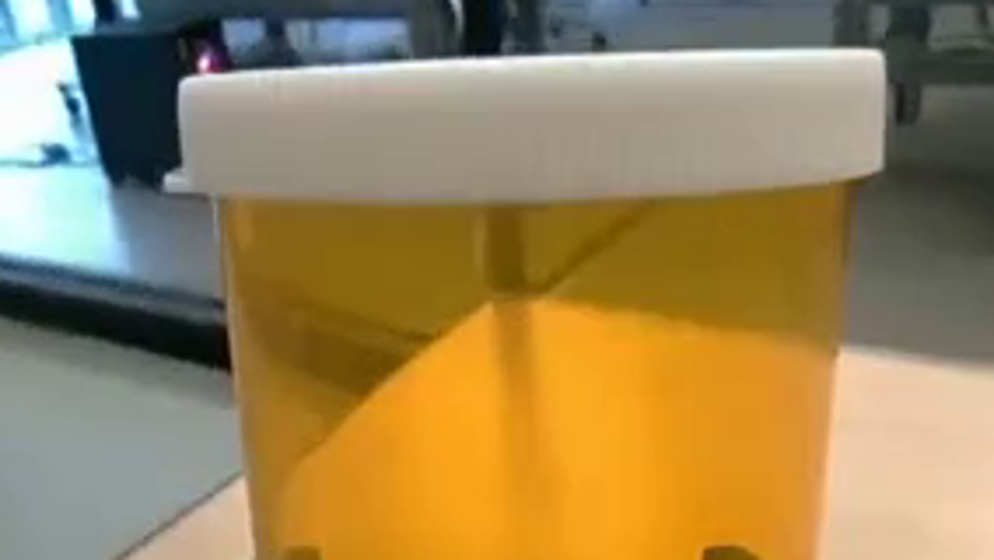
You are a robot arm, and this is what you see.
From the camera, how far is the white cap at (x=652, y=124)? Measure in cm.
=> 5.4 cm
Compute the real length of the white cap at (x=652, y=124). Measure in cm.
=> 3.9 cm
